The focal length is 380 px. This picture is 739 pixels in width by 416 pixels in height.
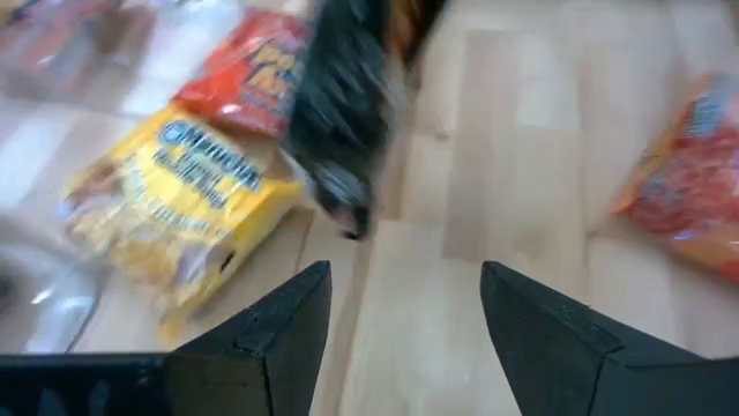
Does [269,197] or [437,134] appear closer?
[269,197]

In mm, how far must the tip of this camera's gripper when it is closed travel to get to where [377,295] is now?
122

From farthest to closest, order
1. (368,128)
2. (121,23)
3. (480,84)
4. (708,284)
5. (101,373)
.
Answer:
(121,23)
(480,84)
(708,284)
(368,128)
(101,373)

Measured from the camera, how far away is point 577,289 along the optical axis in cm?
22.2

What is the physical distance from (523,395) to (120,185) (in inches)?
10.02

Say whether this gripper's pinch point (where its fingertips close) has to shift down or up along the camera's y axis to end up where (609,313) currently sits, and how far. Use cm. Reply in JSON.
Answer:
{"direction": "down", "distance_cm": 4.0}

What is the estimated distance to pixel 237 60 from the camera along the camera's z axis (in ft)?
0.891

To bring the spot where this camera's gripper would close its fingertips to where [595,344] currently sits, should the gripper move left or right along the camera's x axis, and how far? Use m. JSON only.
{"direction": "right", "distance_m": 0.026}

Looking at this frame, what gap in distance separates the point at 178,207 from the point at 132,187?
37mm

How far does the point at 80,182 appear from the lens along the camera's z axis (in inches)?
9.40

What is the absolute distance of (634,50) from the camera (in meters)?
0.308

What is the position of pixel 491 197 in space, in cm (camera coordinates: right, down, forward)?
(8.0, -1.0, 25.3)

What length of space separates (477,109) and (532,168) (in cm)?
6.4

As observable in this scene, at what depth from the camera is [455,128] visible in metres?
0.281

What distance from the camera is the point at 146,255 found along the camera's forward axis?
0.693ft

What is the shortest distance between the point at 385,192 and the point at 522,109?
128 mm

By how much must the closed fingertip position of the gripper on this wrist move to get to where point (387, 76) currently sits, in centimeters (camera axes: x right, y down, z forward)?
(-0.5, -7.1, 3.4)

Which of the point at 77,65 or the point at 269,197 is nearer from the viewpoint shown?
the point at 269,197

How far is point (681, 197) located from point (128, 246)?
0.318 m

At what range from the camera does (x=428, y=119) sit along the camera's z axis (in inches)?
11.29

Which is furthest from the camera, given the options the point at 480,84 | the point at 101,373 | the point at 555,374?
the point at 480,84

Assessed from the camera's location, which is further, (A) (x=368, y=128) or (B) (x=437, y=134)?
(B) (x=437, y=134)

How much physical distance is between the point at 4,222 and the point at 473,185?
1.096ft

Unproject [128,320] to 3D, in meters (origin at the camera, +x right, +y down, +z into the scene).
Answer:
(-0.150, 0.067, 0.228)

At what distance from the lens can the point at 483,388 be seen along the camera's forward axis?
20.1cm

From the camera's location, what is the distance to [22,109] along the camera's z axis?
0.314 metres

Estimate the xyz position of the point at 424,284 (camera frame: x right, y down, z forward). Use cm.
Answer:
(3.1, 4.5, 22.9)
